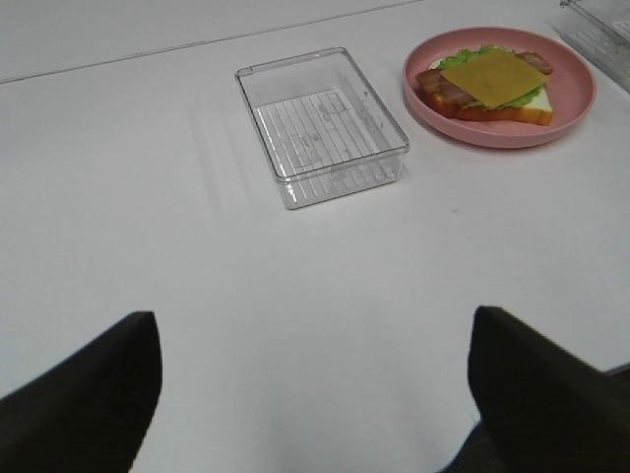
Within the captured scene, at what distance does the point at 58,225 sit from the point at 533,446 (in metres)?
0.48

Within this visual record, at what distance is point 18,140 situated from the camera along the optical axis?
562 millimetres

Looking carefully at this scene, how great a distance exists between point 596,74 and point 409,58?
0.23 m

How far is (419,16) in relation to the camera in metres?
0.71

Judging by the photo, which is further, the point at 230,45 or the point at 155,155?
the point at 230,45

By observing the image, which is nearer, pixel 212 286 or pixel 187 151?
pixel 212 286

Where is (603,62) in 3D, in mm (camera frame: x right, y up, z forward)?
(354, 186, 598)

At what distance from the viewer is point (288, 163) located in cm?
52.0

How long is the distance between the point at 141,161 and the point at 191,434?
0.30 m

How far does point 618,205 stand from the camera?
18.22 inches

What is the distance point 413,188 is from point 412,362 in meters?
0.18

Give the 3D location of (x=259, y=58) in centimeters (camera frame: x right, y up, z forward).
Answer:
(-7.2, 21.0, 65.5)

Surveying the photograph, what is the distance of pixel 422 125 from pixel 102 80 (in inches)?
16.24

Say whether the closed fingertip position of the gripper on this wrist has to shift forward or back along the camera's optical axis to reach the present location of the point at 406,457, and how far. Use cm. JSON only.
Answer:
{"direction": "forward", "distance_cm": 20.7}

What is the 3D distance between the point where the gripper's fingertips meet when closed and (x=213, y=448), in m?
0.26

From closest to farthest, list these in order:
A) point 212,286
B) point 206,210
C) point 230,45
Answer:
point 212,286, point 206,210, point 230,45

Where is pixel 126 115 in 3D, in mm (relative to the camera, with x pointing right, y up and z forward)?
(-223, 118, 584)

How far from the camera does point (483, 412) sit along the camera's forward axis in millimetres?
113

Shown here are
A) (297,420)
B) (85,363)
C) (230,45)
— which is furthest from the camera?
(230,45)

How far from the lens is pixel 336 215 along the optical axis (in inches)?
18.49

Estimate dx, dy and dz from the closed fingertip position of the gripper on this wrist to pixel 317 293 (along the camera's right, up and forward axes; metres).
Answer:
(0.004, -0.035, 0.293)

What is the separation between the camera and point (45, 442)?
0.233 ft

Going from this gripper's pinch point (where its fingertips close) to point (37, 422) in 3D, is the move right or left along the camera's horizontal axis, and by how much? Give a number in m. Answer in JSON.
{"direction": "left", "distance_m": 0.040}

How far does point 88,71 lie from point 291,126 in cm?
30.3

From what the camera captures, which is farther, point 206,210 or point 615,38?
point 615,38

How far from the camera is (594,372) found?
8.8 centimetres

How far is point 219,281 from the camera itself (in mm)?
426
